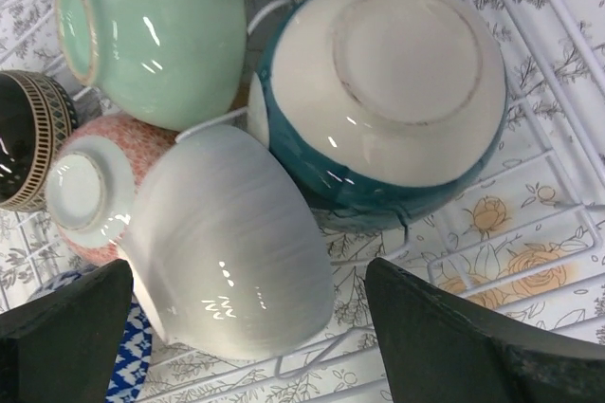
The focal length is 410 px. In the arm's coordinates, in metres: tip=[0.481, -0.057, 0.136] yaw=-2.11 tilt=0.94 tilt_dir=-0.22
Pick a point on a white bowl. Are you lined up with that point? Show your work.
White bowl: at (233, 249)
Spot straight below the gripper: (256, 264)
Gap right in the picture ~ -0.008 m
Gap up in the picture ~ 0.006 m
Picture right, in the arm's axes = (cos(yaw), sin(yaw)) = (cos(-2.11), sin(-2.11)) = (-0.513, -0.858)
Picture up, in the arm's axes = (-sin(yaw), cos(yaw)) = (0.858, -0.513)
Move = gap right * picture right + gap up * picture up = -0.008 * (-0.513, -0.858) + 0.006 * (0.858, -0.513) = (0.009, 0.004) m
Goal = tip + move = (0.481, -0.057) + (0.009, 0.004) = (0.490, -0.053) m
Distance to move = sqrt(0.009**2 + 0.004**2) = 0.010 m
Lined up (within 0.02 m)? 0.010 < 0.02, so yes
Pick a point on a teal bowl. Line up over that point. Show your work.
Teal bowl: at (385, 88)
Spot straight below the gripper: (256, 264)
Gap right in the picture ~ 0.047 m
Gap up in the picture ~ 0.063 m
Picture right, in the arm's axes = (cos(yaw), sin(yaw)) = (cos(-2.11), sin(-2.11)) = (-0.513, -0.858)
Picture up, in the arm's axes = (-sin(yaw), cos(yaw)) = (0.858, -0.513)
Move = gap right * picture right + gap up * picture up = 0.047 * (-0.513, -0.858) + 0.063 * (0.858, -0.513) = (0.030, -0.073) m
Goal = tip + move = (0.481, -0.057) + (0.030, -0.073) = (0.511, -0.130) m
Distance to move = sqrt(0.030**2 + (-0.073)**2) = 0.079 m
Lined up already (within 0.02 m)? 0.079 >= 0.02, so no
